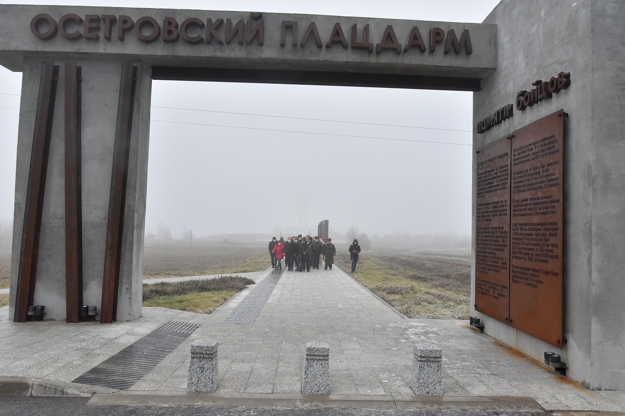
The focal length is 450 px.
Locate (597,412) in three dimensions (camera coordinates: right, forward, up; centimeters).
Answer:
(324, 506, -232)

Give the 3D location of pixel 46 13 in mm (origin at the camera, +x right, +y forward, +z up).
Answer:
(-5320, 9140, 3902)

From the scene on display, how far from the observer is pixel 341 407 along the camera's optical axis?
5171 mm

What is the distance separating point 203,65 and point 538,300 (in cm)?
777

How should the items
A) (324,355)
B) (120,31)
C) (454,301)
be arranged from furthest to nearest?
(454,301) > (120,31) > (324,355)

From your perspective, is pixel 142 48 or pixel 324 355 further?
pixel 142 48

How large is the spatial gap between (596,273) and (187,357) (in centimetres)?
594

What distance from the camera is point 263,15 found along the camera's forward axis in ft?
29.8

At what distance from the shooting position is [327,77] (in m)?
9.89

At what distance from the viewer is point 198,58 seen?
9.21 m

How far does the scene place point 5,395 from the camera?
5568mm

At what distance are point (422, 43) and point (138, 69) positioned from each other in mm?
5903

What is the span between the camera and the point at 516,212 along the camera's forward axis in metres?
7.58

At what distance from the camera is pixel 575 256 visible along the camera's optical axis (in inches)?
241

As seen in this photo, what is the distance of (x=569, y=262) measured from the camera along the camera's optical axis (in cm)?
626

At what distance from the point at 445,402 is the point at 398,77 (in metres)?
6.80

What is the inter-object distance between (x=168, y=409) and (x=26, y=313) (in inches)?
227

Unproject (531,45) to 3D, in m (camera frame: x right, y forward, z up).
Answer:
(3.69, 7.48, 2.75)

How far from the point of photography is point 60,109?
9558 millimetres

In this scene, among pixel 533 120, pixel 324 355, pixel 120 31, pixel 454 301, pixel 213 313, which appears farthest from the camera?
pixel 454 301

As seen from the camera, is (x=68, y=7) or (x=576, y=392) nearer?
(x=576, y=392)

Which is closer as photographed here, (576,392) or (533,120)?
(576,392)

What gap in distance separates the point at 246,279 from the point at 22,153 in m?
11.0
